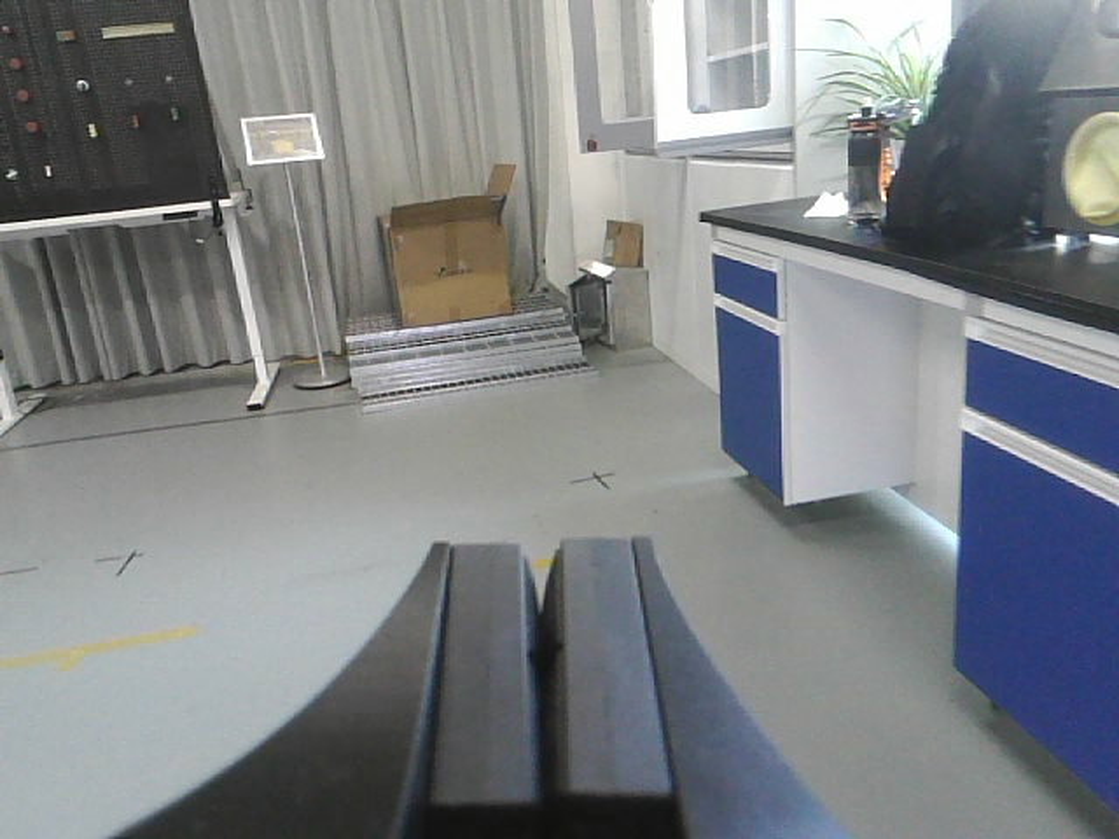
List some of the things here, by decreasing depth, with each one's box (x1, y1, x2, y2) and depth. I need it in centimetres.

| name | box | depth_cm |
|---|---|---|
| gray curtain | [0, 0, 549, 386] | 407.3 |
| cardboard box | [603, 220, 643, 267] | 385.3 |
| cardboard box | [383, 164, 516, 327] | 369.7 |
| stacked metal panel | [346, 295, 593, 413] | 353.0 |
| white sign stand | [241, 114, 350, 390] | 352.2 |
| black pegboard | [0, 0, 227, 222] | 320.6 |
| white wall cabinet | [568, 0, 796, 154] | 220.3 |
| green potted plant | [806, 19, 941, 140] | 219.8 |
| blue white cabinet | [712, 229, 920, 505] | 198.1 |
| dark water bottle | [846, 107, 888, 225] | 171.3 |
| black backpack | [883, 0, 1075, 250] | 134.3 |
| blue white cabinet | [955, 318, 1119, 809] | 123.5 |

